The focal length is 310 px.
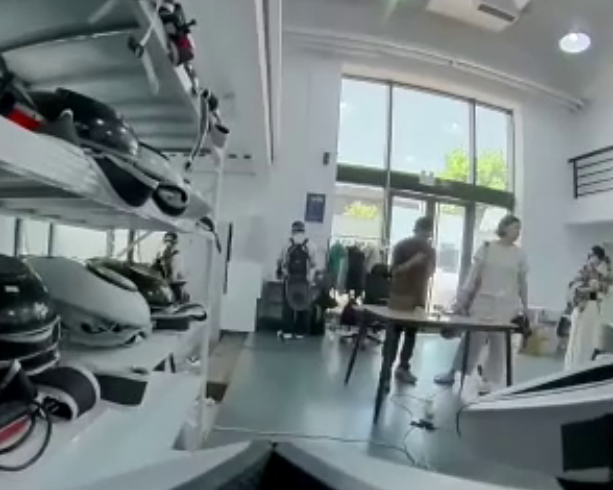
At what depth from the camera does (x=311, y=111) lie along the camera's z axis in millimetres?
4878

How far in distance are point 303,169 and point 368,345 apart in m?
2.723

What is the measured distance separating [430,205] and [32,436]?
5642 millimetres

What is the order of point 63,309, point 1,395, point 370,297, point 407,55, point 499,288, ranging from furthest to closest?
point 407,55, point 370,297, point 499,288, point 63,309, point 1,395

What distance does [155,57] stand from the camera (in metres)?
0.725

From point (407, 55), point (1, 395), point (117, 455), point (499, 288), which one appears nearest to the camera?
point (1, 395)

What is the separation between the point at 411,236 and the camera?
9.249ft

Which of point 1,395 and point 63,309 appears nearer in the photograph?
point 1,395

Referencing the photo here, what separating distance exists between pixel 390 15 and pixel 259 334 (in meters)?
5.441

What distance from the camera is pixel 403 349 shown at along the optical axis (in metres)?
2.880

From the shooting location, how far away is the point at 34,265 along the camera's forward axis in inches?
26.62

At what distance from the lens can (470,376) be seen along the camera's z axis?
2761 millimetres

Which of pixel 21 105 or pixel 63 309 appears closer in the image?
pixel 21 105

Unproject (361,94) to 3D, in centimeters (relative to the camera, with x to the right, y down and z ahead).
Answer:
(95.6, -254.5, 523.1)

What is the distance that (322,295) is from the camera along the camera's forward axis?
14.987 feet

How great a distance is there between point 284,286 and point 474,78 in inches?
198.90

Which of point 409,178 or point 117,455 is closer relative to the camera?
point 117,455

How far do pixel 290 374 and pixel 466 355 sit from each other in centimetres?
166.1

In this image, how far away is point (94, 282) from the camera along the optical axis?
0.734 m

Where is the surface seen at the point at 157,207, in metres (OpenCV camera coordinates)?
(-0.358, -0.099, 0.718)

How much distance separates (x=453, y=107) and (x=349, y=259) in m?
3.506

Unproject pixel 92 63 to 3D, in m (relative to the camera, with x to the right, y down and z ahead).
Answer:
(-0.598, -0.556, 0.753)

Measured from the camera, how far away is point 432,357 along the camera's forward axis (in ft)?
12.381
